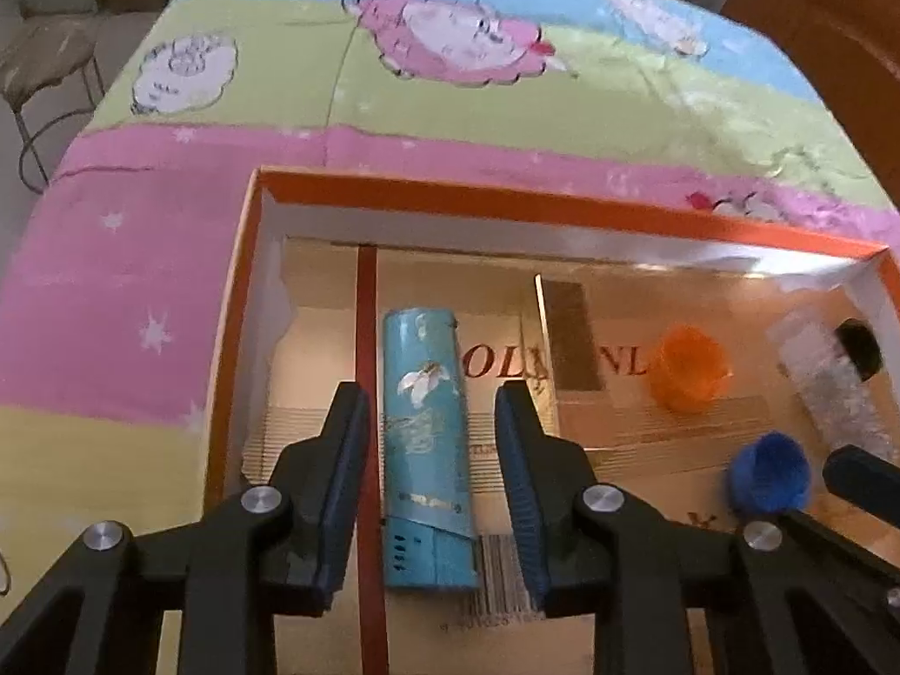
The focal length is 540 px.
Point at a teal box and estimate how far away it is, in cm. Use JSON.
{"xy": [430, 528], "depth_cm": 11.5}
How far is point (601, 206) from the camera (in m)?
0.176
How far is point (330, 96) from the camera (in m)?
0.233
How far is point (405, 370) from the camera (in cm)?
14.4
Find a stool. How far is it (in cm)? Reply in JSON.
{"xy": [48, 53], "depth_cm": 78.4}
